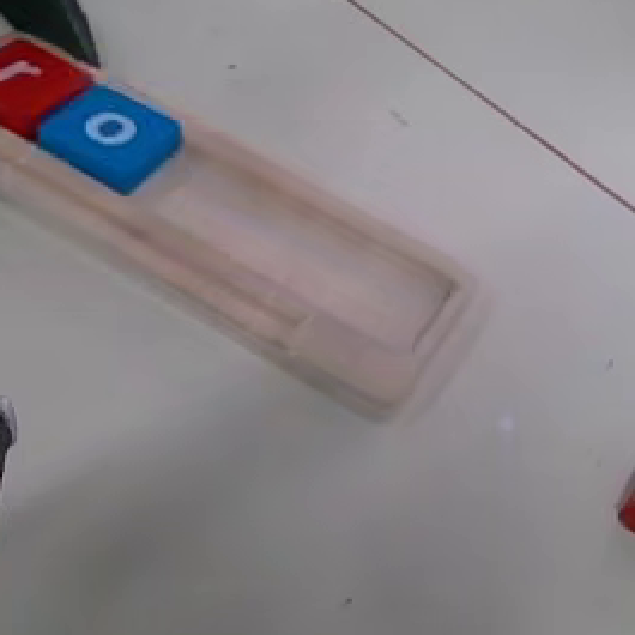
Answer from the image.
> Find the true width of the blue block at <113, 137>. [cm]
3.3 cm
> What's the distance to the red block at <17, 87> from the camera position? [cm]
27.1 cm
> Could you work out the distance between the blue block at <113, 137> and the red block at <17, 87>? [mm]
33 mm
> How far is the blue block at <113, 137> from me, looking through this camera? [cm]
26.5 cm
